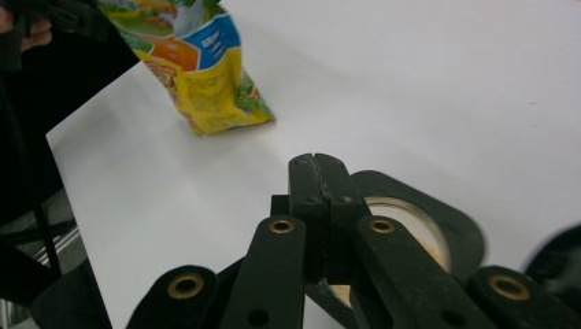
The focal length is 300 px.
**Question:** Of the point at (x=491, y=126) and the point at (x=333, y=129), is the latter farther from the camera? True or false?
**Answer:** True

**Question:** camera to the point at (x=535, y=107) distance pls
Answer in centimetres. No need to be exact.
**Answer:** 24 centimetres

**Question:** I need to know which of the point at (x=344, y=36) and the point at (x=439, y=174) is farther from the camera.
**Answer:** The point at (x=344, y=36)

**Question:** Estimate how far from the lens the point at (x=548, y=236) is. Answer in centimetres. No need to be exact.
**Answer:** 19 centimetres

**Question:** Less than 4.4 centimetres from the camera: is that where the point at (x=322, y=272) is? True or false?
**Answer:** False

